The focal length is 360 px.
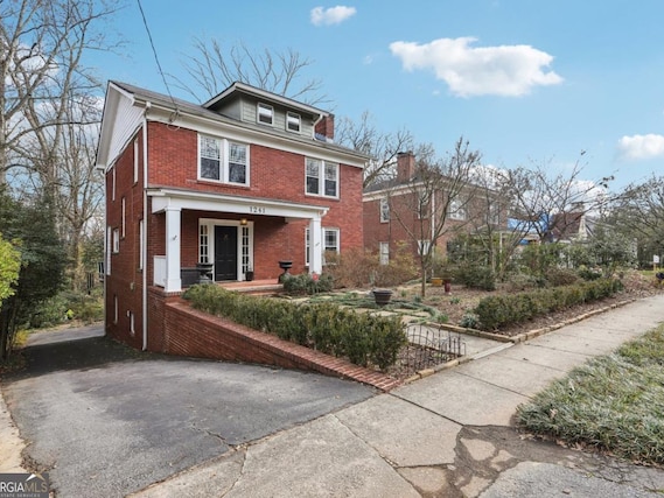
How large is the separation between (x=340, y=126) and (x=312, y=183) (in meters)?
12.4

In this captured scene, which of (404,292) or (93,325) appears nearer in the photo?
(404,292)

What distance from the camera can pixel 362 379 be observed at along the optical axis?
4.53 metres

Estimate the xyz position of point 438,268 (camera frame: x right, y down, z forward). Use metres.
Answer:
(4.88, 0.90, 16.08)

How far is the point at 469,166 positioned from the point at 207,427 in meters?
9.96

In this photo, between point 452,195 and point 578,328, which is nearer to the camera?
point 578,328

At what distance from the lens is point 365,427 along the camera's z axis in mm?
3366

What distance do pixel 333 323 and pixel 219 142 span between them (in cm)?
1016

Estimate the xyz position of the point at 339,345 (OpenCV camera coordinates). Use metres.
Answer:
(0.11, 1.44, 5.28)

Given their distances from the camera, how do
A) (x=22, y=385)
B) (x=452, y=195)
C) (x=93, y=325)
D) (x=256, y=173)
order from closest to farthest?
(x=22, y=385), (x=452, y=195), (x=256, y=173), (x=93, y=325)

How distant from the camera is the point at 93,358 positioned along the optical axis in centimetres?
1128

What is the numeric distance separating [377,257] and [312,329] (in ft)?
32.9

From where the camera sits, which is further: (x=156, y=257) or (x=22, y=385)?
(x=156, y=257)

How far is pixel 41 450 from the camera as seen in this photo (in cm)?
322

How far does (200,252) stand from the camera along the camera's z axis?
13.0m

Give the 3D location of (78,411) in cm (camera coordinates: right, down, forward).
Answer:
(-298, 191, 434)

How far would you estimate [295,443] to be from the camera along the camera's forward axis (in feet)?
10.1

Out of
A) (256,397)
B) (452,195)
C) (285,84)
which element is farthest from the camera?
(285,84)

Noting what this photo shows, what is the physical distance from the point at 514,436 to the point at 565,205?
14.7 metres

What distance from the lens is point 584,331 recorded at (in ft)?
23.4

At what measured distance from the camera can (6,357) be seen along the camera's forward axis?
37.1ft

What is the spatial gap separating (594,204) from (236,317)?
15091 mm

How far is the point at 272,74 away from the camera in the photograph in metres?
26.4
